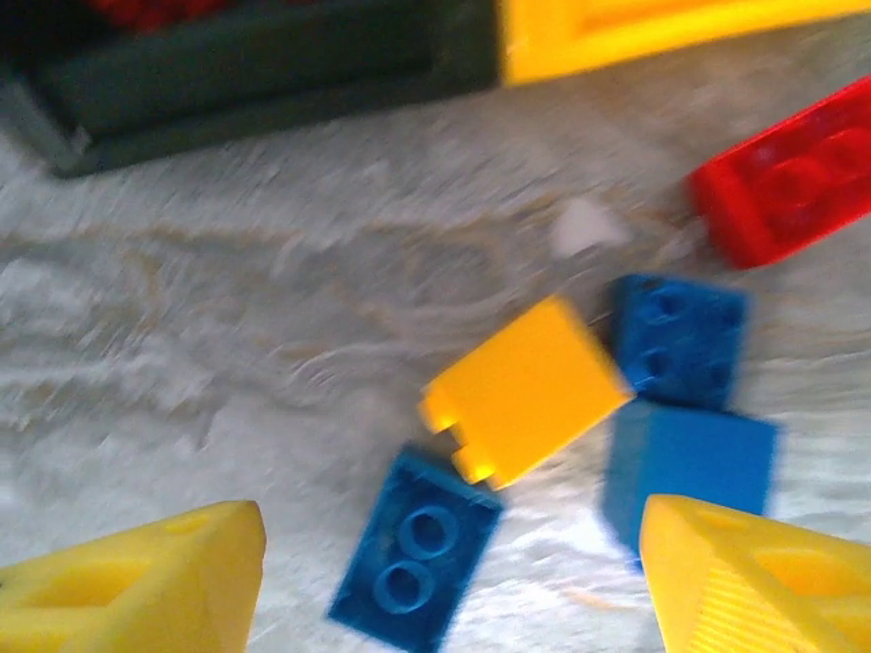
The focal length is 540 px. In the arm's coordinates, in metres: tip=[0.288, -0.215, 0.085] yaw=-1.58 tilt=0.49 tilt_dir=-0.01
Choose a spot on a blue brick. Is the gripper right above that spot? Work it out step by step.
Blue brick: at (433, 523)
Going straight down, the gripper lands at: (449, 469)
Error right in the picture ~ -0.004 m
Error up in the picture ~ -0.015 m
Picture right, in the arm's axes = (cos(yaw), sin(yaw)) = (cos(-1.58), sin(-1.58)) = (-0.009, -1.000)
Picture up, in the arm's axes = (-sin(yaw), cos(yaw)) = (1.000, -0.009)
Move = error right * picture right + error up * picture up = -0.004 * (-0.009, -1.000) + (-0.015) * (1.000, -0.009) = (-0.015, 0.004) m
New position = tip + move = (0.288, -0.215) + (-0.015, 0.004) = (0.273, -0.211) m
Distance to move = sqrt((-0.015)**2 + 0.004**2) = 0.016 m
Lined up (within 0.02 m)? 0.016 < 0.02, so yes
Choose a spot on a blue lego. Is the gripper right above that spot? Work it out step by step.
Blue lego: at (678, 329)
Going straight down, the gripper lands at: (449, 469)
Error right in the picture ~ 0.061 m
Error up in the picture ~ 0.037 m
Picture right, in the arm's axes = (cos(yaw), sin(yaw)) = (cos(-1.58), sin(-1.58)) = (-0.009, -1.000)
Picture up, in the arm's axes = (-sin(yaw), cos(yaw)) = (1.000, -0.009)
Move = error right * picture right + error up * picture up = 0.061 * (-0.009, -1.000) + 0.037 * (1.000, -0.009) = (0.036, -0.061) m
New position = tip + move = (0.288, -0.215) + (0.036, -0.061) = (0.324, -0.276) m
Distance to move = sqrt(0.036**2 + (-0.061)**2) = 0.071 m
Lined up (within 0.02 m)? 0.071 >= 0.02, so no
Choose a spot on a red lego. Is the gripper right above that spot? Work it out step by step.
Red lego: at (794, 184)
Going straight down, the gripper lands at: (449, 469)
Error right in the picture ~ 0.091 m
Error up in the picture ~ 0.075 m
Picture right, in the arm's axes = (cos(yaw), sin(yaw)) = (cos(-1.58), sin(-1.58)) = (-0.009, -1.000)
Picture up, in the arm's axes = (-sin(yaw), cos(yaw)) = (1.000, -0.009)
Move = error right * picture right + error up * picture up = 0.091 * (-0.009, -1.000) + 0.075 * (1.000, -0.009) = (0.074, -0.092) m
New position = tip + move = (0.288, -0.215) + (0.074, -0.092) = (0.362, -0.307) m
Distance to move = sqrt(0.074**2 + (-0.092)**2) = 0.118 m
Lined up (within 0.02 m)? 0.118 >= 0.02, so no
